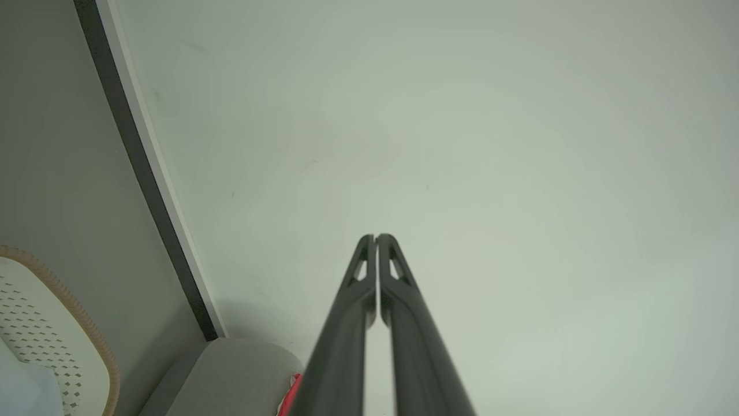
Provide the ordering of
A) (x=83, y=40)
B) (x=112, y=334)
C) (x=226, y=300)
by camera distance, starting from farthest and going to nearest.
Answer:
(x=226, y=300)
(x=112, y=334)
(x=83, y=40)

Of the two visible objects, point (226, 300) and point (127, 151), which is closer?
point (127, 151)

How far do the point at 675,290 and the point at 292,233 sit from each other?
0.99 m

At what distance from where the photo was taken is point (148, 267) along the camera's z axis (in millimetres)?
622

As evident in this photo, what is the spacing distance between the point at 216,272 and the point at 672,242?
1113 mm

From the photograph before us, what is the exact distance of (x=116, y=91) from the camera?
0.50 m

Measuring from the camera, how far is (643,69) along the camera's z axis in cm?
46.9

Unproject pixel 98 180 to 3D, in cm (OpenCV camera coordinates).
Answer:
(-50.2, -7.2, 50.0)

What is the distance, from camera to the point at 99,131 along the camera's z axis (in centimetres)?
49.7

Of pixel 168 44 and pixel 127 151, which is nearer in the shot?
pixel 168 44

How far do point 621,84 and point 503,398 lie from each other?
3.239ft

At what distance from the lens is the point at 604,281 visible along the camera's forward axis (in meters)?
0.69

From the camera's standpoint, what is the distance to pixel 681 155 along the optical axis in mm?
535

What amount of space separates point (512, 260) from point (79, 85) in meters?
0.93

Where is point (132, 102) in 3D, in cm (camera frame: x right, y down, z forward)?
(-44.3, -21.8, 50.7)

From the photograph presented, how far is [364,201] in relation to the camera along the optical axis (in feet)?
2.01

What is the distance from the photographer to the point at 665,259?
653mm

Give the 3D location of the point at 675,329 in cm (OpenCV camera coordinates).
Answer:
(88.1, 31.8, 76.6)

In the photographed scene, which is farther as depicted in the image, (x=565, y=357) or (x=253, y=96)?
(x=565, y=357)

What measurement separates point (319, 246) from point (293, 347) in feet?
1.29

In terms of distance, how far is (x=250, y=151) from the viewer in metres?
0.56

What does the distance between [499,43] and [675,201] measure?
527 mm

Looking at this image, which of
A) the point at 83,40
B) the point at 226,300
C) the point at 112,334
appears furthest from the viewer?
the point at 226,300
